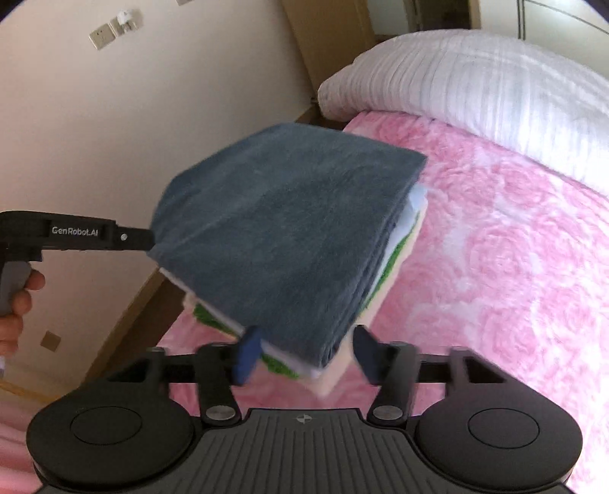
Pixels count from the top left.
1. how far away is the spot at pixel (287, 69) from the camera in this shot
Approximately 47.5 in
2. Am I right that the folded grey-blue garment at pixel (289, 231) is closer to the camera than the pink bed at pixel (495, 247), or not? Return a boolean.
True
3. What's the depth to the spot at pixel (298, 49)?
Approximately 46.1 in
4. which of the spot at pixel (474, 210) and the spot at pixel (395, 231) does the camera see from farther away
The spot at pixel (474, 210)
